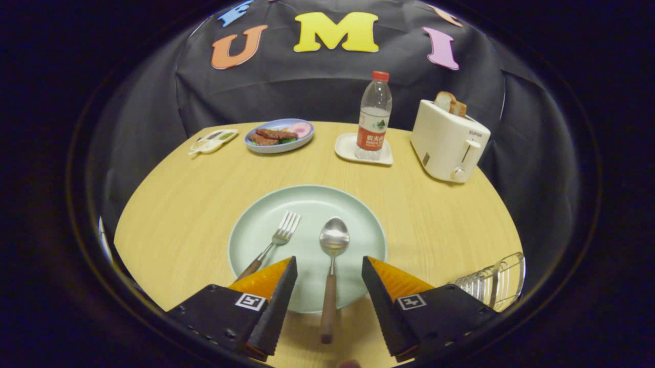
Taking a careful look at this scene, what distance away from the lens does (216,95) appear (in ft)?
1.74

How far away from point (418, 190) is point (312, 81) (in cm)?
60.4

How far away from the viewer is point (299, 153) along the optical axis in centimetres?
39.4

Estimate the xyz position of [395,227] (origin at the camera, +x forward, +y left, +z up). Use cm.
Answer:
(23.8, -10.0, -7.3)

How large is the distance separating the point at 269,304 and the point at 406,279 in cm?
9.3

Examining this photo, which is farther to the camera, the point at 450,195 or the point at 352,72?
the point at 352,72

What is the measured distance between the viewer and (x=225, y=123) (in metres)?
0.66

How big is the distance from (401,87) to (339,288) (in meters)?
0.74

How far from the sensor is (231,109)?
23.82 inches

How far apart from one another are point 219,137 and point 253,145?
0.780 ft

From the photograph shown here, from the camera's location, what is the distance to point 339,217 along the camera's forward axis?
243mm

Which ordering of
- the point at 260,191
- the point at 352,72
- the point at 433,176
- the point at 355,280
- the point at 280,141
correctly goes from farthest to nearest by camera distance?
1. the point at 352,72
2. the point at 280,141
3. the point at 433,176
4. the point at 260,191
5. the point at 355,280

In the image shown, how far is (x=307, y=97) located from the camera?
0.58 metres

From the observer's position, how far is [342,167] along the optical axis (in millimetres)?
353

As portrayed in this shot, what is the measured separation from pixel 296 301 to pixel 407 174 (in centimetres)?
34.6

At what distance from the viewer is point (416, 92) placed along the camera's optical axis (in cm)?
50.3

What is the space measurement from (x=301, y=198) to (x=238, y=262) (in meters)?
0.15

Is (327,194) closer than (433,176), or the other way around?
(327,194)

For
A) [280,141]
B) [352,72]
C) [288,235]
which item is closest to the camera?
[288,235]

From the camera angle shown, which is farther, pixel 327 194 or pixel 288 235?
pixel 327 194

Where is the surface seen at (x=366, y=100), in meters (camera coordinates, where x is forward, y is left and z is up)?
(0.266, -0.065, 0.187)

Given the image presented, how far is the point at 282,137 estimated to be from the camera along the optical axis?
40.2 centimetres

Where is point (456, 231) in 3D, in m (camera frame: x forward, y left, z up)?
(0.224, -0.225, -0.092)
